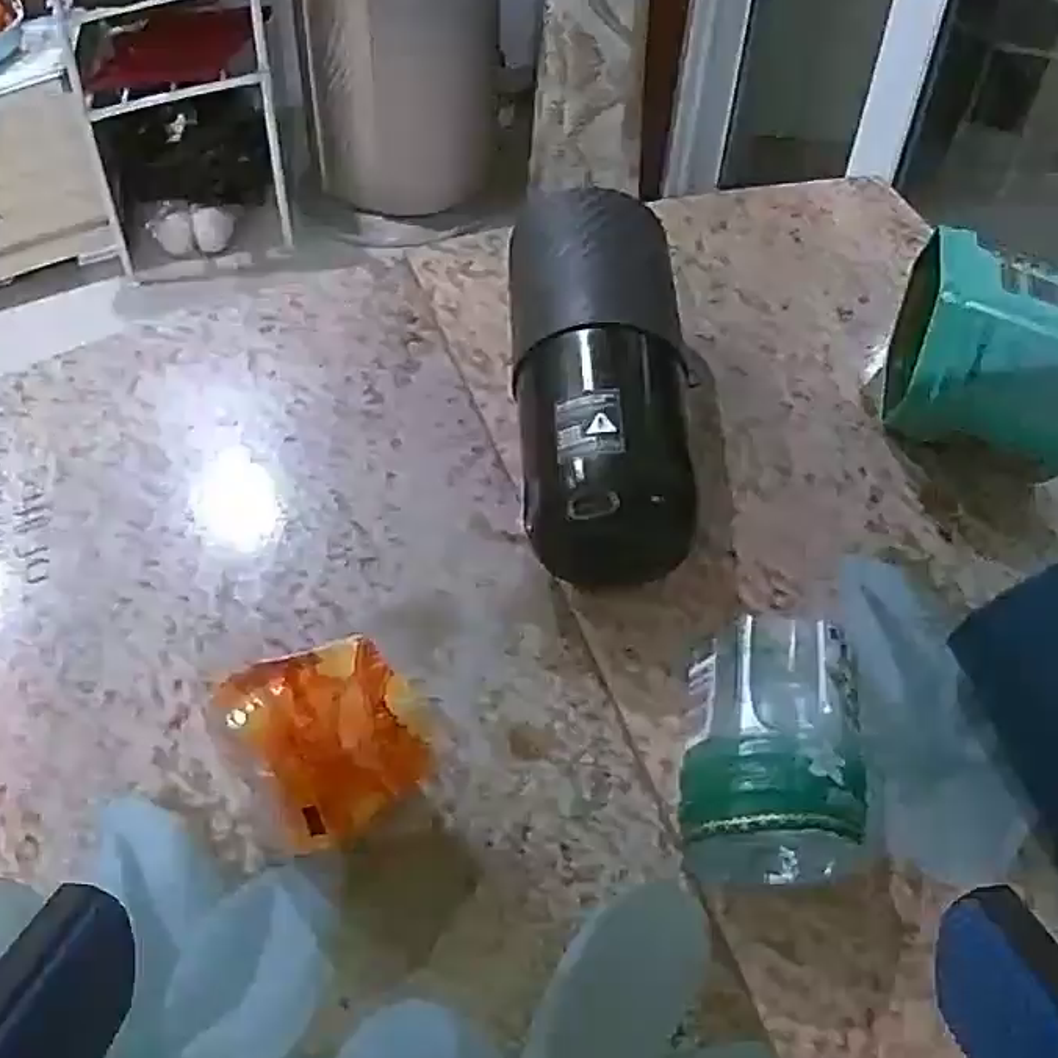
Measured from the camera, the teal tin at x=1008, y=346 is 37.7 cm away.
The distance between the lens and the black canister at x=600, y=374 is 36.8 cm.
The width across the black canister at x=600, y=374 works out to 7.1 cm.
